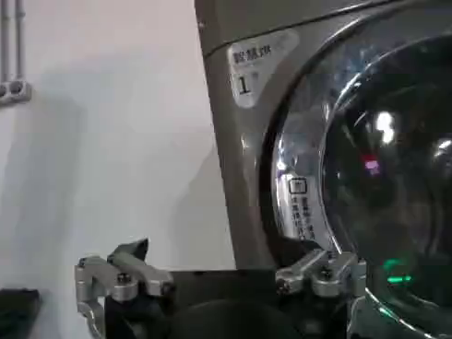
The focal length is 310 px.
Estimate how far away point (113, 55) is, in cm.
147.1
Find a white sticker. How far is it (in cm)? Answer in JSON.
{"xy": [256, 54], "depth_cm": 52.0}
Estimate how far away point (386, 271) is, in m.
0.438
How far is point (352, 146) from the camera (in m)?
0.475
